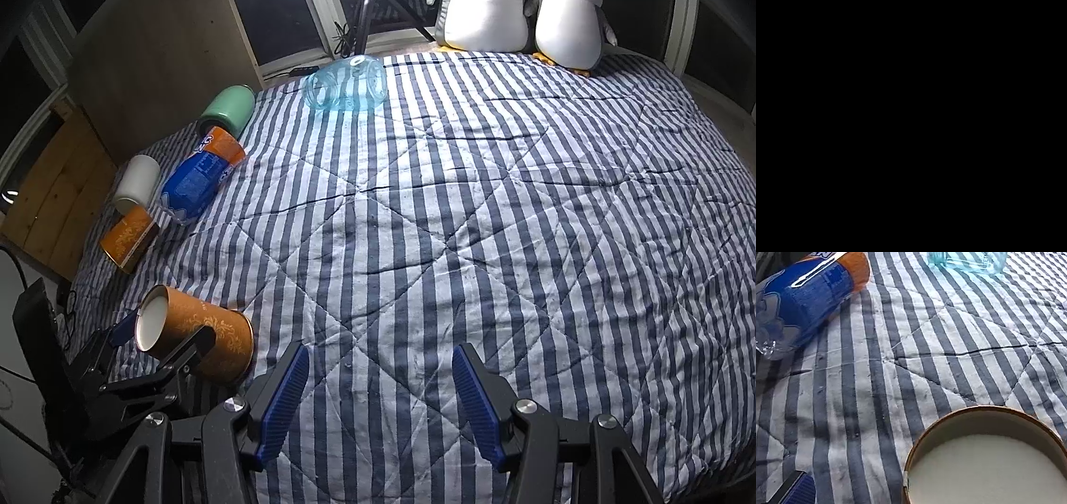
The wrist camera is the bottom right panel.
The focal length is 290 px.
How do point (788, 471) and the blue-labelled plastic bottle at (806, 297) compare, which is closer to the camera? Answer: Point (788, 471) is nearer the lens.
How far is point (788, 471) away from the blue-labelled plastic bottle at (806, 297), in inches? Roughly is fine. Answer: I'd say 5 in.
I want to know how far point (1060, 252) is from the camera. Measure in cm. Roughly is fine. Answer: 48 cm or so.
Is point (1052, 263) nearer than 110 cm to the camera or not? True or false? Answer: True
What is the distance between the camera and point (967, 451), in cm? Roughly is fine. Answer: The camera is 9 cm from point (967, 451).
